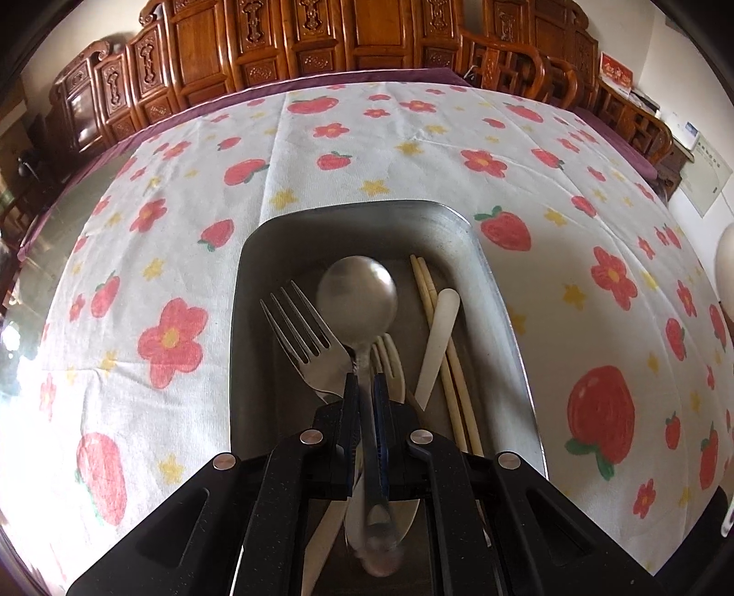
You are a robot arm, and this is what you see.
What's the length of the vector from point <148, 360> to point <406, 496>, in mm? 198
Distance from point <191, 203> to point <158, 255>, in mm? 71
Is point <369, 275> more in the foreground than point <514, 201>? Yes.
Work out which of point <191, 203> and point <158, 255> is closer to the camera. point <158, 255>
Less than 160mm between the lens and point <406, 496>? Yes.
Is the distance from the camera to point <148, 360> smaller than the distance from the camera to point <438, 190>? Yes.
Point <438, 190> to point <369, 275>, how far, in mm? 145
